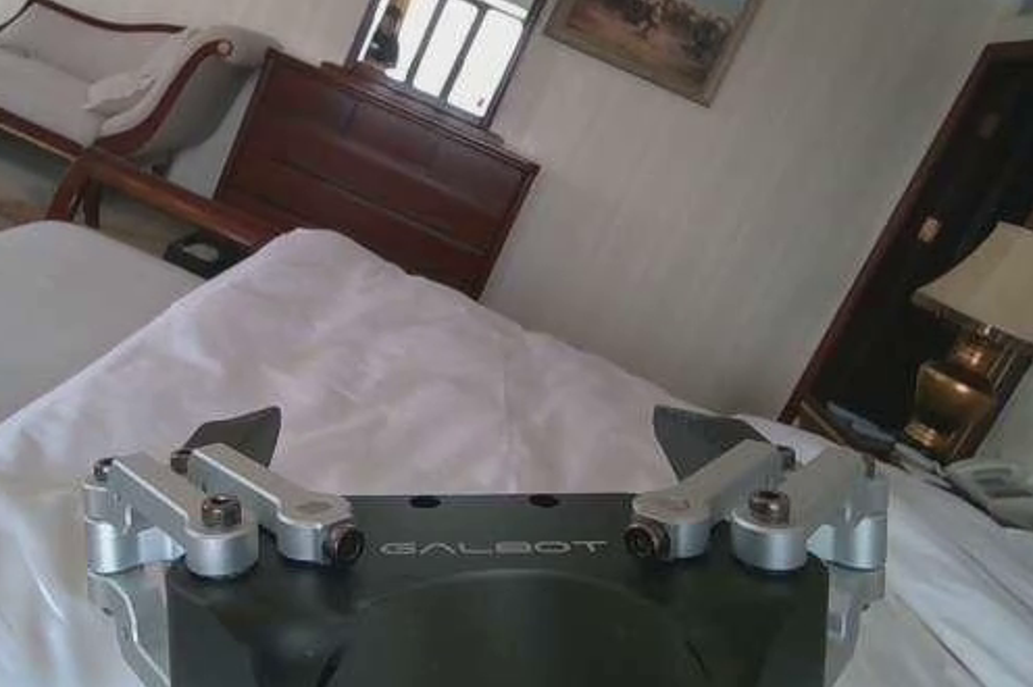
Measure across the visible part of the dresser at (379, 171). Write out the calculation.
Physical size ≈ 115.7 cm
Edges: (243, 119), (511, 222)
Size in the image = √((511 - 243)² + (222 - 119)²) = 287 px
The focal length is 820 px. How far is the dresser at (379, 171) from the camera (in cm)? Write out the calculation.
Distance = focal length × physical size / size in the image = 820 × 115.7 / 287 = 330.6 cm
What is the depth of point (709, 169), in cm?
367.3
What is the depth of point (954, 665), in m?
1.087
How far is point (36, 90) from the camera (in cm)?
305.6
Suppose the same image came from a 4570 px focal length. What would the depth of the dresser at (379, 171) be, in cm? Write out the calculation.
Distance = focal length × physical size / size in the image = 4570 × 115.7 / 287 = 1842.3 cm
